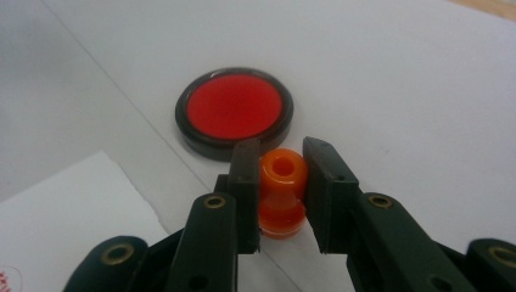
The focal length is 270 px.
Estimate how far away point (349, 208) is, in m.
0.072
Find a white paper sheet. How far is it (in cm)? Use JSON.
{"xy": [84, 207], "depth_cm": 12.9}
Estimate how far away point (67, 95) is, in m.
0.182
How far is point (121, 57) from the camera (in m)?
0.209
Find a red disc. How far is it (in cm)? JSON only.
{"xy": [234, 107], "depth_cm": 15.3}
